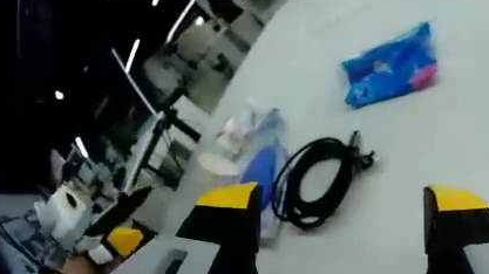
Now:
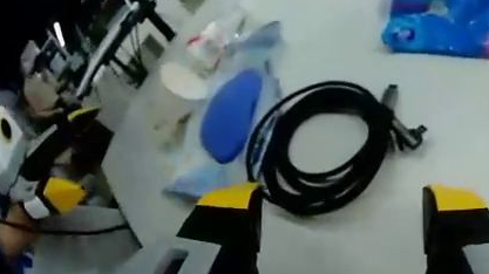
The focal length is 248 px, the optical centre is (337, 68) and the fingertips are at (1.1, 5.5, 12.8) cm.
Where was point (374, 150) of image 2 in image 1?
[344, 174]
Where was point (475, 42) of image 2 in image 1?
[405, 83]
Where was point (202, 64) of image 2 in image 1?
[230, 152]
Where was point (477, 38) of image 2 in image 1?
[406, 79]
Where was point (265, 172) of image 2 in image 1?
[286, 209]
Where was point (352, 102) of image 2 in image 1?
[331, 149]
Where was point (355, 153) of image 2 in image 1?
[334, 179]
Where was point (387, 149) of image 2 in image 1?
[352, 172]
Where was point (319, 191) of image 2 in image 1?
[316, 208]
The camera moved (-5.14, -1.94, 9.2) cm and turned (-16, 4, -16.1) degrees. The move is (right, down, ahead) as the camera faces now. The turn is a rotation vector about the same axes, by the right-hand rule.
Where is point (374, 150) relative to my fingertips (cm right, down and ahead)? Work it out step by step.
Match in image 1: (344, 174)
Lens distortion: small
Corrected for the turn = (344, 174) rotated by (16, -4, 16.1) degrees = (309, 96)
Disparity in x = 309 − 374 = -65 px
Pixels from centre = 309 − 337 = -28 px
Depth = (focal length × move right − pixels from centre × move ahead) ÷ disparity = (248 × (-5.14) − (-28) × 9.2) ÷ (-65) = (-1274.72 − (-257.6)) ÷ (-65) = -1017.12 ÷ (-65) = 15.6 cm
Right of the camera ≈ 2.4 cm
Down from the camera ≈ 5.3 cm
Offset = (right, down, depth) − fingertips = (2.4, 5.3, 15.6) − (1.1, 5.5, 12.8) = (1.3, -0.2, 2.8) cm
If I closed now, would that point be between the fingertips? no
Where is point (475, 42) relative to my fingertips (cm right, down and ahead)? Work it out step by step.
Match in image 1: (405, 83)
Lens distortion: too large to triangulate
Depth ≈ 17.7 cm
Right of the camera ≈ 11.1 cm
Down from the camera ≈ -2.1 cm
Offset = (right, down, depth) − fingertips = (11.1, -2.1, 17.7) − (1.1, 5.5, 12.8) = (10.0, -7.6, 4.9) cm
If I closed now, would that point be between the fingertips? no
